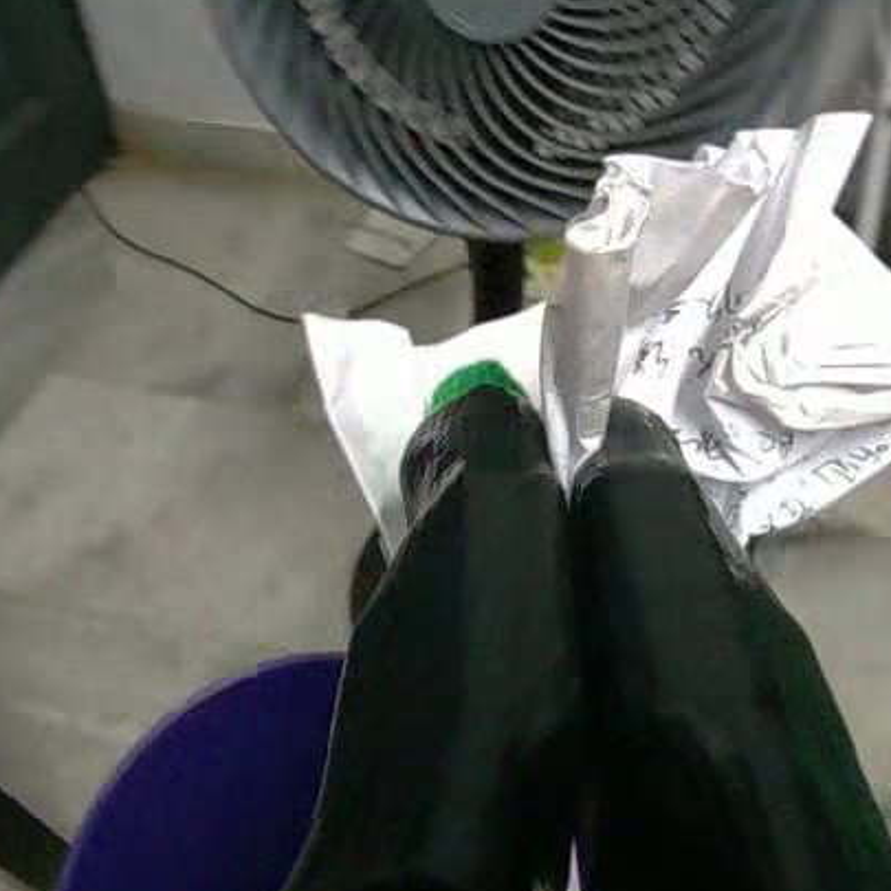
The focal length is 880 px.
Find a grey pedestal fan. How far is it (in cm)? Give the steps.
Pixel: (456, 34)
Endpoints: (254, 93), (777, 93)
Apparent span = 777 - 254 = 523 px
Actual span ≈ 23.7 cm
Distance from the camera = focal length * actual span / apparent span = 880 * 23.7 / 523 = 39.9 cm
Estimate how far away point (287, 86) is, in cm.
41.0
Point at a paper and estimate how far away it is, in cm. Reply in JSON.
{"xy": [720, 302], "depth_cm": 10.5}
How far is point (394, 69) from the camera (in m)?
0.414
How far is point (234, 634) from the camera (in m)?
0.874
